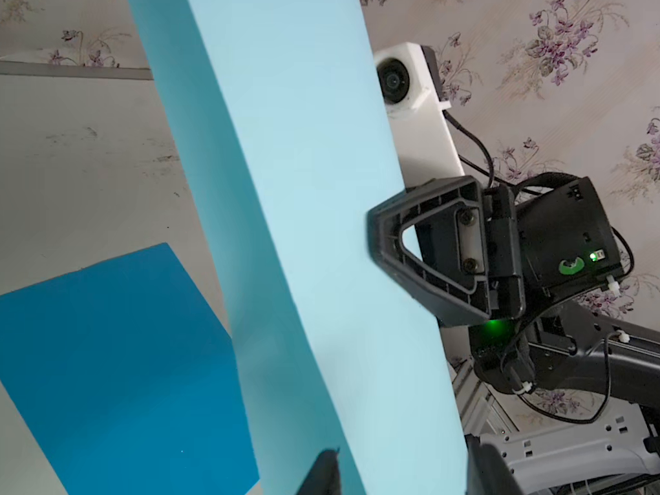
Is the distance from the camera to the spot at (x=426, y=164) smaller than the distance from the camera to the spot at (x=75, y=0)? Yes or no?
yes
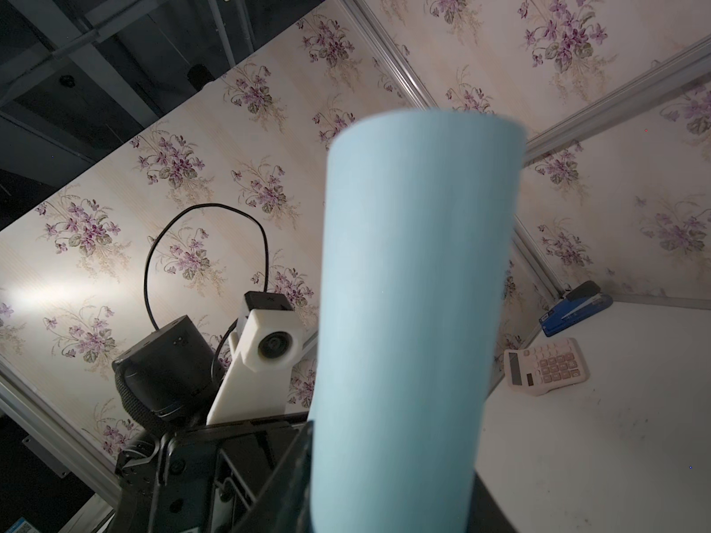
Is the distance from the camera to the spot at (x=93, y=253) smaller than the distance from the camera to the spot at (x=204, y=459)? Yes or no?
no
